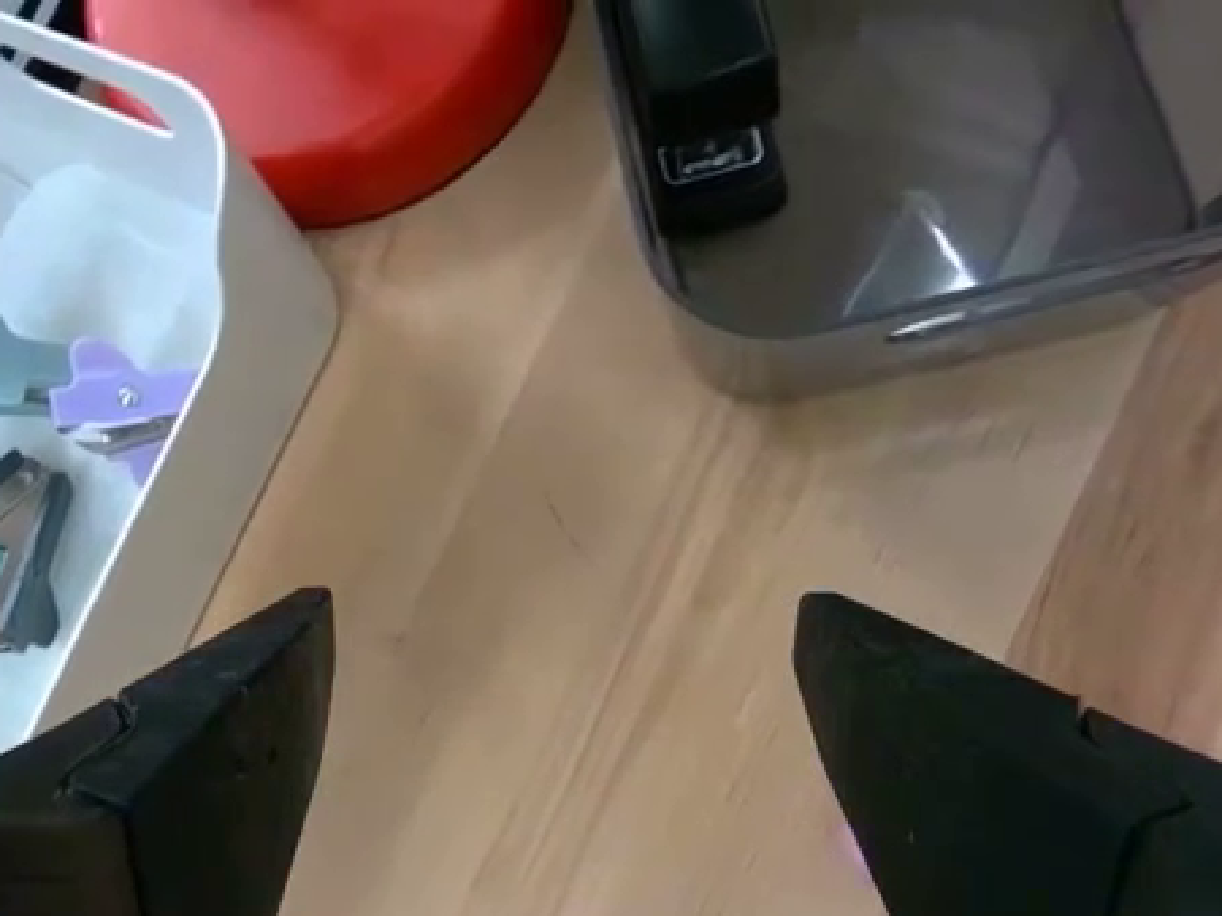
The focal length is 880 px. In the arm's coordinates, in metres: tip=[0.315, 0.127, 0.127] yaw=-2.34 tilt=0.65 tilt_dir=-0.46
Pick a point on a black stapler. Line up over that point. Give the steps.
Black stapler: at (697, 55)
Where the gripper would land: (640, 690)
Offset right in the image: about 0.024 m
Offset up in the image: about 0.135 m
Image right, in the arm's axes = (cos(yaw), sin(yaw)) = (cos(-2.34), sin(-2.34)) = (-0.696, -0.718)
Image up, in the arm's axes = (-sin(yaw), cos(yaw)) = (0.718, -0.696)
Move = offset right * image right + offset up * image up = 0.024 * (-0.696, -0.718) + 0.135 * (0.718, -0.696) = (0.080, -0.111) m
New position = tip + move = (0.315, 0.127) + (0.080, -0.111) = (0.395, 0.016) m
Length of the move = sqrt(0.080^2 + (-0.111)^2) = 0.137 m
Lined up to begin with (within 0.02 m)? 0.137 >= 0.02, so no
